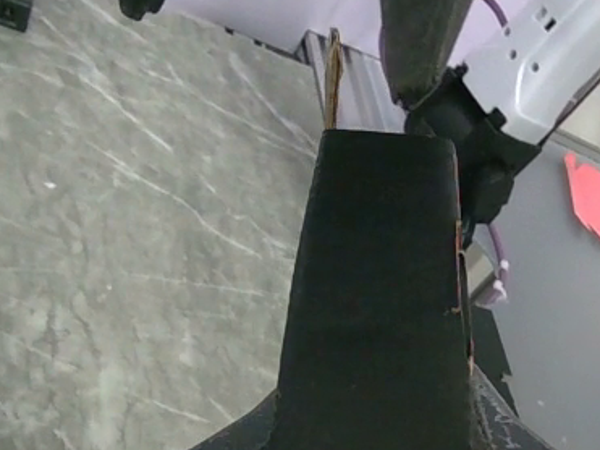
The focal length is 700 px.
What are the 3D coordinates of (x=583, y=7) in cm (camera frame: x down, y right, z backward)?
(-13.3, 17.2, -41.4)

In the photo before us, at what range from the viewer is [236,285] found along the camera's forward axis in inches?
18.27

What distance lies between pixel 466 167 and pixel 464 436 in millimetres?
396

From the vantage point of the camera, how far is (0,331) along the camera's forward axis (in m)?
0.372

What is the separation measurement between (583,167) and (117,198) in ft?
2.018

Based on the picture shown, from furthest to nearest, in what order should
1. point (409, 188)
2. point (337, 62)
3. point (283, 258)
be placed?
point (337, 62), point (283, 258), point (409, 188)

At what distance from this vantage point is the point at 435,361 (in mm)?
94

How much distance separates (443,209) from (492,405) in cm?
3.4

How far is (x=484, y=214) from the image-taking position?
0.491 metres

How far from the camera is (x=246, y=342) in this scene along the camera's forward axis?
1.429ft

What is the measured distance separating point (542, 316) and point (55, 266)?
40.3 cm

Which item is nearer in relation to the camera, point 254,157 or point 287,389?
point 287,389

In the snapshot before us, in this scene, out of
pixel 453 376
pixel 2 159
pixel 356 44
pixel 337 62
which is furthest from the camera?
pixel 356 44

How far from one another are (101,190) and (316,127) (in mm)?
231

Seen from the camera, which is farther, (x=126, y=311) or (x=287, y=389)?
(x=126, y=311)

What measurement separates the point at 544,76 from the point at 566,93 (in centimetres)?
2.1

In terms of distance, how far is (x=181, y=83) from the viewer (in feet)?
1.942

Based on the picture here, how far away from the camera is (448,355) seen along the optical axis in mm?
94

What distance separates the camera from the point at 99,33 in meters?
0.589

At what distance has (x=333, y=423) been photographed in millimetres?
87

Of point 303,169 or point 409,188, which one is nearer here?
point 409,188

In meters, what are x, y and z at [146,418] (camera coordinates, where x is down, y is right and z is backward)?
(0.100, -0.078, -0.371)

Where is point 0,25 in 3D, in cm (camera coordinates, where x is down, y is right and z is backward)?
(-13.7, -20.3, -53.9)
